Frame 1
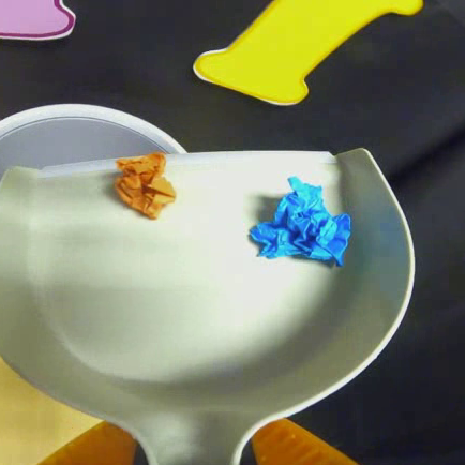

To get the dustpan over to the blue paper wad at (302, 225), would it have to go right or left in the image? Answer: right
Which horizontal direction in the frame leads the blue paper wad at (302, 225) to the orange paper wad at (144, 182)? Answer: left
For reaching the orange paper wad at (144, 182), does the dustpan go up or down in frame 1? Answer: up
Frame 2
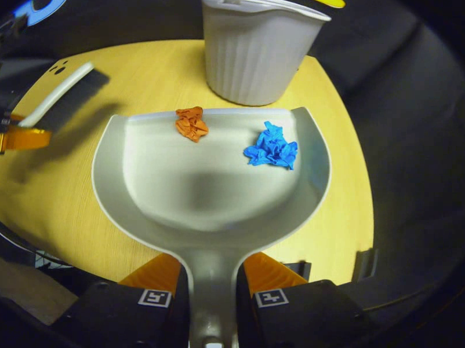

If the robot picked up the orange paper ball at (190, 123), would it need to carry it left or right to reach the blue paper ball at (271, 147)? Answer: right
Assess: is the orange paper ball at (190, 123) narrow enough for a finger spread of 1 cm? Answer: no
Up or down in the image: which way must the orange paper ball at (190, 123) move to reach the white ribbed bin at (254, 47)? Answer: up
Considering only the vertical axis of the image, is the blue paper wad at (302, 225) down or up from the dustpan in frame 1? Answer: up
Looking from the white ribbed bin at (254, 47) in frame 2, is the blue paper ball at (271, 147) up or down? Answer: down
